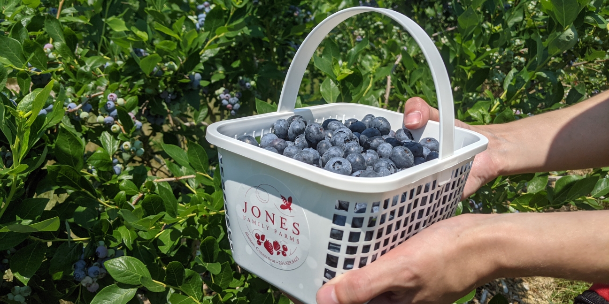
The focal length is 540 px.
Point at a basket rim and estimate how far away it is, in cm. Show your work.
Location: (339, 178)
Edges: (205, 137), (485, 149)
Apparent size = sqrt((485 - 205)^2 + (149 - 137)^2) = 280 px
Physical size: about 23.6 cm
Distance = focal length * physical size / apparent size = 540 * 23.6 / 280 = 45.5 cm
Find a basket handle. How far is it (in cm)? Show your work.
Location: (420, 39)
Edges: (300, 47), (451, 90)
Apparent size = sqrt((451 - 300)^2 + (90 - 47)^2) = 157 px
Physical size: about 14.2 cm
Distance = focal length * physical size / apparent size = 540 * 14.2 / 157 = 48.8 cm
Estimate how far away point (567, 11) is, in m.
0.73
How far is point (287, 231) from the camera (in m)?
0.49
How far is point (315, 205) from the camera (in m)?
0.46
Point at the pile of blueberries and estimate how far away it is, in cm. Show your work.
Location: (348, 145)
Edges: (240, 136), (436, 152)
Apparent size = sqrt((436 - 240)^2 + (152 - 136)^2) = 197 px
Physical size: about 19.5 cm
Distance = focal length * physical size / apparent size = 540 * 19.5 / 197 = 53.5 cm
